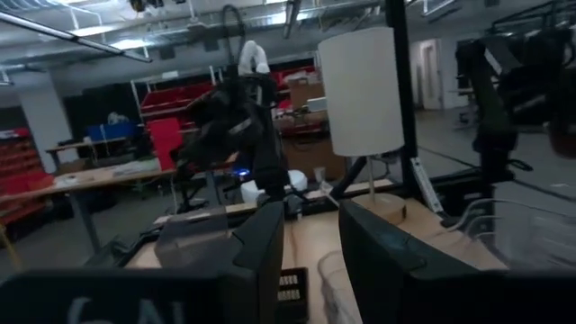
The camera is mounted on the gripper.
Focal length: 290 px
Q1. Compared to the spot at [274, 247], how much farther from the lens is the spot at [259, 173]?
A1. ~66.3 centimetres

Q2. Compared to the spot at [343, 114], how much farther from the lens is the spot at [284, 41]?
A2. ~398.3 centimetres

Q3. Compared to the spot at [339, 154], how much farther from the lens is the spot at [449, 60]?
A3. ~408.7 centimetres

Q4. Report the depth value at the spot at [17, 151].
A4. ~362.2 centimetres

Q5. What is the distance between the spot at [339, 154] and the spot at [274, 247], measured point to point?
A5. ~57.2 centimetres

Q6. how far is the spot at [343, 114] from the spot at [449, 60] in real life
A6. ~507.0 centimetres

